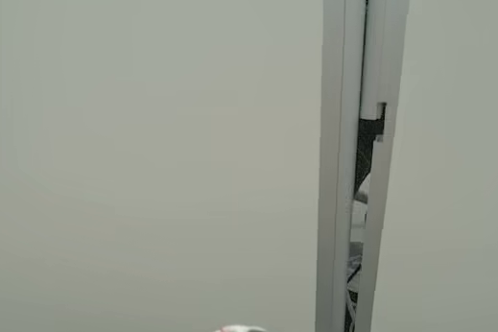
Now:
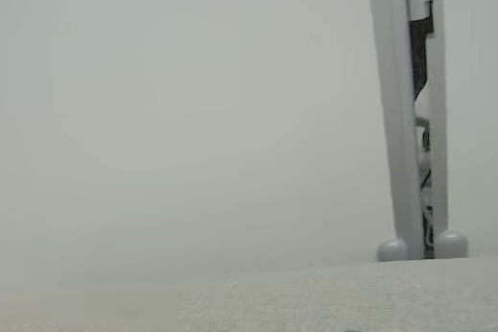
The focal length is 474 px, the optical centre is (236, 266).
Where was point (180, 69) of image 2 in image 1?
[100, 106]
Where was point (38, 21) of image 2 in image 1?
out of view
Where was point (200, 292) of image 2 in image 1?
out of view
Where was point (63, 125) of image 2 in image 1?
out of view
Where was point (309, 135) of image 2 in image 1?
[234, 210]
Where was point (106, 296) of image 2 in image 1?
out of view
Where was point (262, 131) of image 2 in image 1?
[183, 194]
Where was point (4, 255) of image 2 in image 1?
out of view
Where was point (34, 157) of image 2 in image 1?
out of view
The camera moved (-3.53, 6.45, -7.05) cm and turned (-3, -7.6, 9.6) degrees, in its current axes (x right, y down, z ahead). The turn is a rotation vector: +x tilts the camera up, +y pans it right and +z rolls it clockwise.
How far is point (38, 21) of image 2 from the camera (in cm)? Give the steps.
In image 1: out of view, so can't triangulate
Depth by eye ≈ 55.8 cm
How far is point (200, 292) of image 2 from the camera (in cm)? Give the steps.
In image 1: out of view, so can't triangulate
Depth by eye ≈ 39.3 cm
